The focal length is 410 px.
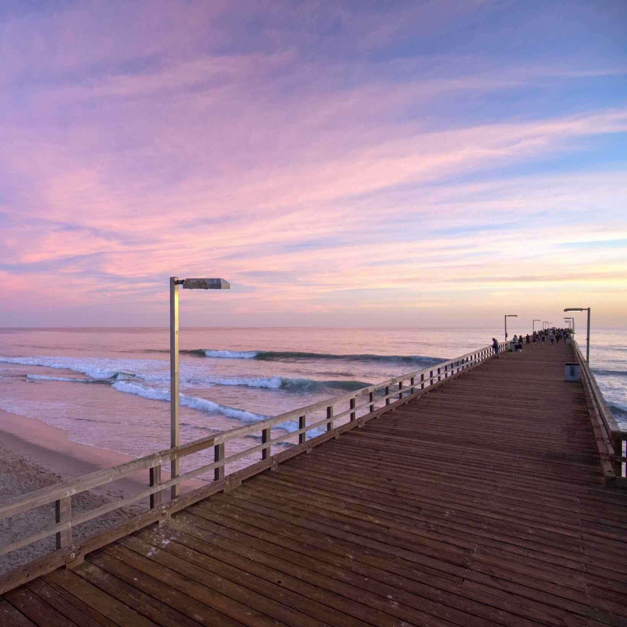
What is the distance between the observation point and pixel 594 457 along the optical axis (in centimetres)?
762

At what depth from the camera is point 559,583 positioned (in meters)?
3.78

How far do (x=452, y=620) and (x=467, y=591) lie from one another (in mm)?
468

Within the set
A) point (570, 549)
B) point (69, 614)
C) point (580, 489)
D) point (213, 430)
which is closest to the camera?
point (69, 614)

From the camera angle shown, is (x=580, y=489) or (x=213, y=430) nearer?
(x=580, y=489)

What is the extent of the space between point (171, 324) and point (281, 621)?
10.4 ft

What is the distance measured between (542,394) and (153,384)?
2745 centimetres

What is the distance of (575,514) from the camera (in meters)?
5.26

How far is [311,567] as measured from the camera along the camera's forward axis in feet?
13.1

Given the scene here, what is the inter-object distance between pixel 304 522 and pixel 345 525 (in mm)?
483

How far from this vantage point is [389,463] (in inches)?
285

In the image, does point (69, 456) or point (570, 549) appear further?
point (69, 456)

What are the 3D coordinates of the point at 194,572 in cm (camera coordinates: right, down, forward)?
(-111, 243, 383)

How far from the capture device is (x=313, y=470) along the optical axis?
22.1ft

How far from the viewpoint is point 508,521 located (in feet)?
16.6

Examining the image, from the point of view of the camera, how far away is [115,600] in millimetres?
3422

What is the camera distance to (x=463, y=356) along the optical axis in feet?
63.5

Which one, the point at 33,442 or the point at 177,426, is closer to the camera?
the point at 177,426

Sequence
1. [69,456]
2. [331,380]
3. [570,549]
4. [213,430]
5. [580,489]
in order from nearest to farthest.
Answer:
1. [570,549]
2. [580,489]
3. [69,456]
4. [213,430]
5. [331,380]

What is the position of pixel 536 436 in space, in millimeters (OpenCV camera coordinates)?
(5051, 2774, 9234)

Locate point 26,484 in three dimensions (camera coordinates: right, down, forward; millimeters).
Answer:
(-8031, 4795, 11430)

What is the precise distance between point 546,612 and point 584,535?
1769 millimetres

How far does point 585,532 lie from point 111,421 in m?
19.2
